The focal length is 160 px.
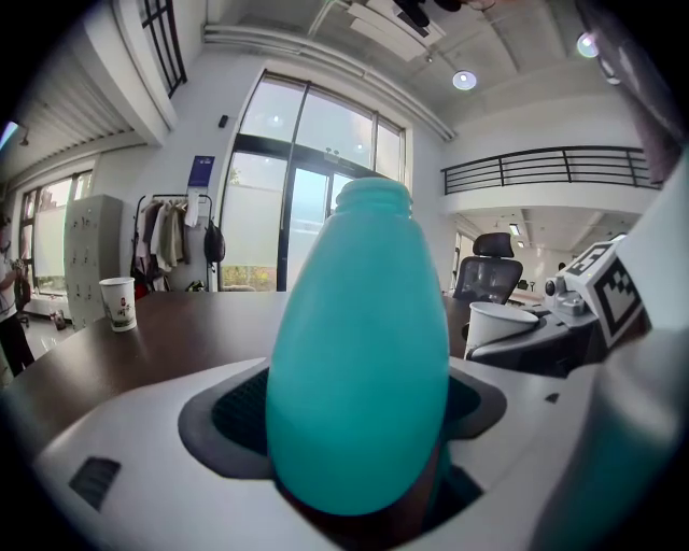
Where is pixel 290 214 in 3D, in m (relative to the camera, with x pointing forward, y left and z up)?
(2.421, 0.914, 0.980)

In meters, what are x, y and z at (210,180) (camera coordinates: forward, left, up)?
(1.550, 1.778, 1.246)

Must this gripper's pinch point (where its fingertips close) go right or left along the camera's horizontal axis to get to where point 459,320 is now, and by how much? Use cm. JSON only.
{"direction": "right", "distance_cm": 32.0}

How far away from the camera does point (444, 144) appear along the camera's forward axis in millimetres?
3478

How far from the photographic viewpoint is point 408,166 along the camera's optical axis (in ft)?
10.56

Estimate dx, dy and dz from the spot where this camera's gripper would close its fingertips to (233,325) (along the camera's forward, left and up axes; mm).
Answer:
(149, 221, -39)

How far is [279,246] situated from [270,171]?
123.3 cm

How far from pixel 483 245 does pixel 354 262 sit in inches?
55.16

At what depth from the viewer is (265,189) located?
219.4cm

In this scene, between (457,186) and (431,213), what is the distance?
1.08m

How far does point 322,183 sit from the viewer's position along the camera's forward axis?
2.60 m

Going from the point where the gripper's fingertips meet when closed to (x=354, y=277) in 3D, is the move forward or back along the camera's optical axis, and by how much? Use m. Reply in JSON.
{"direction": "back", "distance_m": 0.043}

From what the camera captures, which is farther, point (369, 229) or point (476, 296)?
point (476, 296)

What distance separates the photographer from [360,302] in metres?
0.06

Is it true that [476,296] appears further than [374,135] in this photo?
No

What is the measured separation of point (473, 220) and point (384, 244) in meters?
6.08

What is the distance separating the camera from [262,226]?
227.5 centimetres

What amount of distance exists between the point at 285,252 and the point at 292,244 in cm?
16.9

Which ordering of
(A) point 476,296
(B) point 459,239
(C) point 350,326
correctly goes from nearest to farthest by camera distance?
1. (C) point 350,326
2. (A) point 476,296
3. (B) point 459,239

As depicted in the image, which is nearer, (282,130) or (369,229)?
(369,229)

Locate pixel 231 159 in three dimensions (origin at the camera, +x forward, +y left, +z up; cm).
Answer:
(183.5, 174.7, 176.3)

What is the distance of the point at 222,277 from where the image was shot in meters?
2.11

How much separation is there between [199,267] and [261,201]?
129.8 centimetres

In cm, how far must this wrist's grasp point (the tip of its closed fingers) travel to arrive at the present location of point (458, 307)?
61.8

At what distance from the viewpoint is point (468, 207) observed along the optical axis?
10.098ft

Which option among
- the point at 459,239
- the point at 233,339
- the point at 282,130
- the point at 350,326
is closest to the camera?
the point at 350,326

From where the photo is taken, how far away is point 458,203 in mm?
3302
